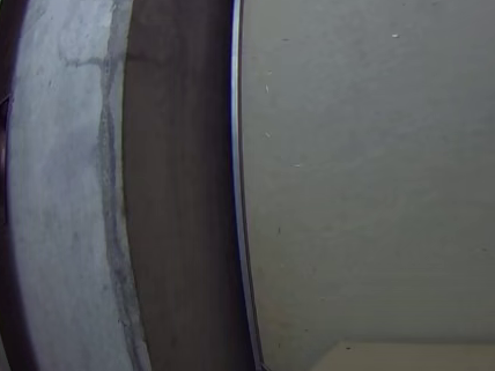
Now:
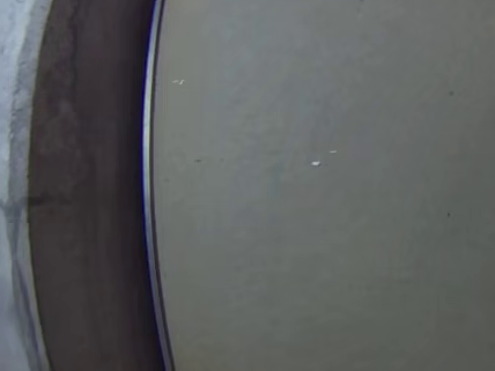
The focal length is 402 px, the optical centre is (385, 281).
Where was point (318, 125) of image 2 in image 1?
[397, 6]
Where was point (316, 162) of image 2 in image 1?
[396, 34]
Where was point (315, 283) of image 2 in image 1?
[392, 137]
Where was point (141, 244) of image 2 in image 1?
[224, 119]
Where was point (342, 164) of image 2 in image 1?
[419, 36]
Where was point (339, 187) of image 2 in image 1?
[416, 54]
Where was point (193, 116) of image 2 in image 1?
[282, 5]
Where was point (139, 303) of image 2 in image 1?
[217, 171]
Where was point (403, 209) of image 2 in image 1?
[474, 72]
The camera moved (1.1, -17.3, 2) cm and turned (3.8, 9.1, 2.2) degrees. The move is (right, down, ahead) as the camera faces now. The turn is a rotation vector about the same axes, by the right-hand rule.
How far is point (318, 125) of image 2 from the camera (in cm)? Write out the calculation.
Match in image 1: (397, 6)
Lens distortion: too large to triangulate
Depth by eye ~ 50.6 cm
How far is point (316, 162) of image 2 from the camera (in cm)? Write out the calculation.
Match in image 1: (396, 34)
Lens distortion: too large to triangulate
Depth by eye ~ 51.4 cm
